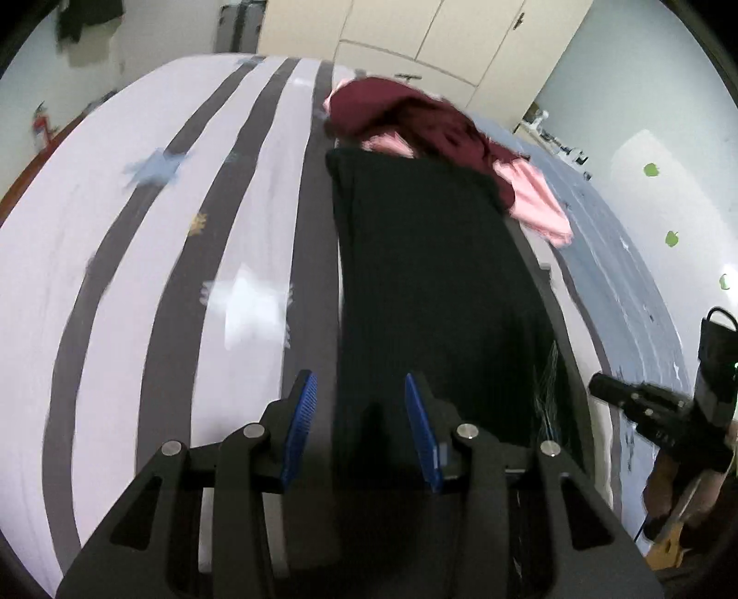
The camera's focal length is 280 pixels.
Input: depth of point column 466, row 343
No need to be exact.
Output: 219 millimetres from the camera.
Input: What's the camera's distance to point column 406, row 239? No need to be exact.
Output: Close to 261 millimetres.
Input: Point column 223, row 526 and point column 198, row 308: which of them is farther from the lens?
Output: Point column 198, row 308 is deeper.
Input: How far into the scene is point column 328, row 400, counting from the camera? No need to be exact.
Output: 186 millimetres, roughly.
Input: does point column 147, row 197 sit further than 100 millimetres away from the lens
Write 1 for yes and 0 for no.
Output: 1
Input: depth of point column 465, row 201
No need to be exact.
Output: 331 millimetres.
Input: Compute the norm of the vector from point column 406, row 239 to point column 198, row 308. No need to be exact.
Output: Estimated: 192 millimetres.
